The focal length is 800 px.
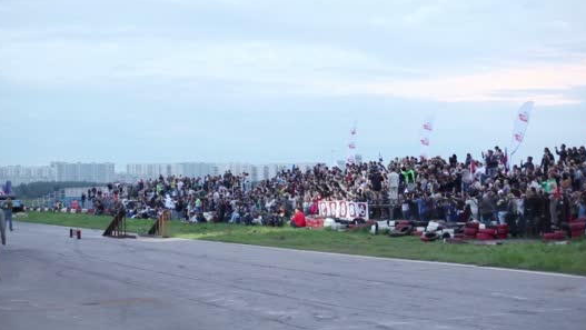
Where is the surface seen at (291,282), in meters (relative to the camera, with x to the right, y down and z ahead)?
(-0.02, 2.38, 16.07)

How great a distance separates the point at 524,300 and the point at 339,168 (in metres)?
30.3

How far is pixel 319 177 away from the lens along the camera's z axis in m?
41.9

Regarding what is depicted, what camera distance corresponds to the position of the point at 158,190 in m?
57.7

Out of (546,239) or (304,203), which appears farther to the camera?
(304,203)

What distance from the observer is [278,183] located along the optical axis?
46.3 meters

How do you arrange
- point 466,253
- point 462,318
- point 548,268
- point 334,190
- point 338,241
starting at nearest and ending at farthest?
point 462,318, point 548,268, point 466,253, point 338,241, point 334,190

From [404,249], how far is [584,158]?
7995mm

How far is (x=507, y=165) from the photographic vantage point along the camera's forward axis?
103 ft

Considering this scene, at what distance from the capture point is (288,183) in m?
44.2

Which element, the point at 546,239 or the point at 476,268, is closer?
the point at 476,268

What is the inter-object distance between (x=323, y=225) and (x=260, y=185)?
12.7 metres

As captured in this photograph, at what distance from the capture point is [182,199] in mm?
51616

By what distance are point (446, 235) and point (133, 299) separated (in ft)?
49.3

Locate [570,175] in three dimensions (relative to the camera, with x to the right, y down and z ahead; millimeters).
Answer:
(9185, 332, 26459)

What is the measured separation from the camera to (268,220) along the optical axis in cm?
3960

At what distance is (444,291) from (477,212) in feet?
47.1

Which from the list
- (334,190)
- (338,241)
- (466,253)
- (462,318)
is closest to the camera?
(462,318)

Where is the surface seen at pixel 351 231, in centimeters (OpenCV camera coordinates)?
(243, 276, 3289)

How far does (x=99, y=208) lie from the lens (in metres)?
64.1

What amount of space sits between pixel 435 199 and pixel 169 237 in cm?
1231

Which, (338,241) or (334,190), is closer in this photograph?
(338,241)

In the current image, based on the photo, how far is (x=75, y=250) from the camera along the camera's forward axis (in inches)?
1057
